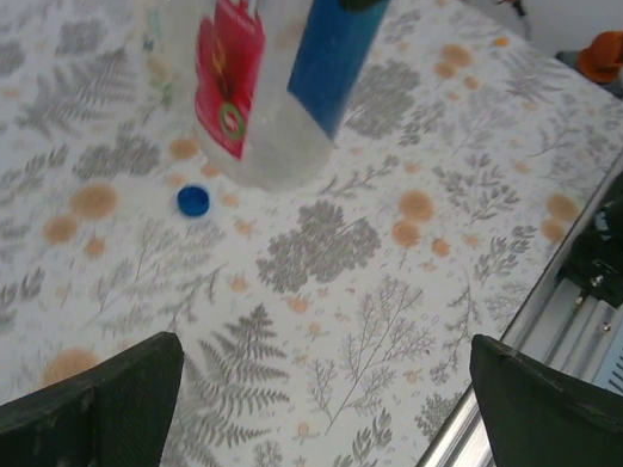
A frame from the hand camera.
Prompt: Measure the sideways offset of the blue label from the jaws.
Response: Right 0.3 cm

Prompt: Is the blue cap to your left, gripper-wise? Write 1 for yes and 0 for no.
Response: 1

Prompt: how far in front of the tool tip is the blue cap, along the approach
Response: ~27.3 cm

Prompt: How much does the wrist need to advance for the fingertips to be even with the blue label?
Response: ~7.4 cm

